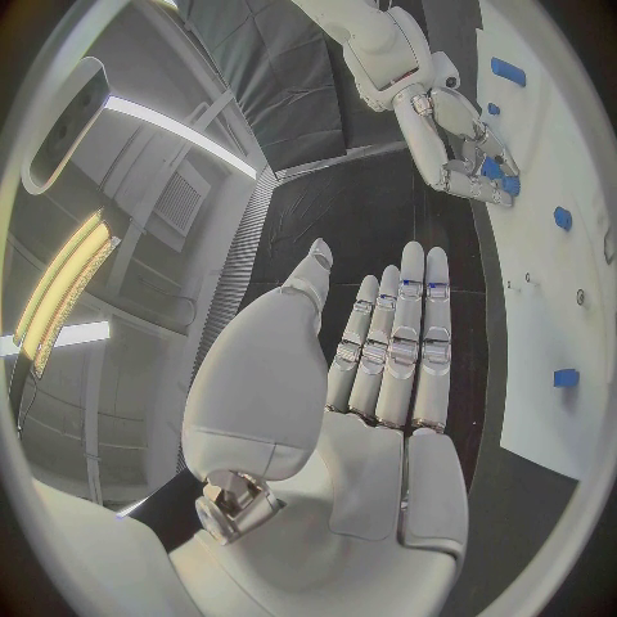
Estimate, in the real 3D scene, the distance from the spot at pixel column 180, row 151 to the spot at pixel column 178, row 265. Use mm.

967 millimetres

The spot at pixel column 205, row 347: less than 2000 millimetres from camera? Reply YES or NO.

YES

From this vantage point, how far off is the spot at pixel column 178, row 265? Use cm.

150.1 centimetres

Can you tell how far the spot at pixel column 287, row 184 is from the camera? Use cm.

132.4 centimetres

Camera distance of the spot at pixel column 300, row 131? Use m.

0.966 metres

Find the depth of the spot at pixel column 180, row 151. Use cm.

119.8 centimetres

